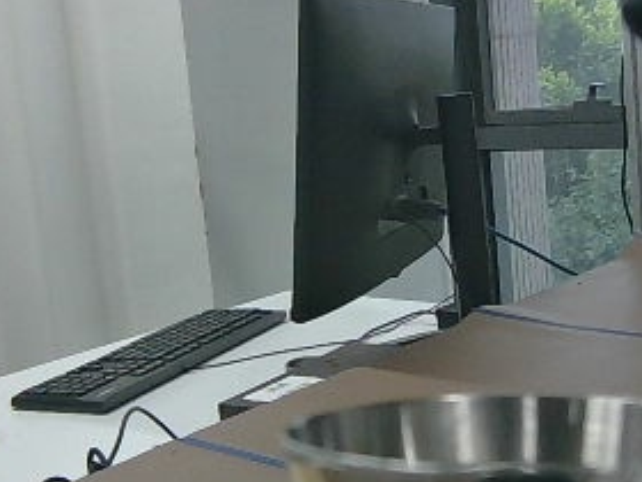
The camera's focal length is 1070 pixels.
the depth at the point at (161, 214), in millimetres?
Roughly 2573 millimetres.
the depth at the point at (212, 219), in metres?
2.526 metres, roughly.
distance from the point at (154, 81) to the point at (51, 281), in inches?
My estimate is 22.2 inches.
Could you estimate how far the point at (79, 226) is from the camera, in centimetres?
I'd estimate 270.7 centimetres.
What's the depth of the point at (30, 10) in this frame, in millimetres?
About 2580 millimetres from the camera.
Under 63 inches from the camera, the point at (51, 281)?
No
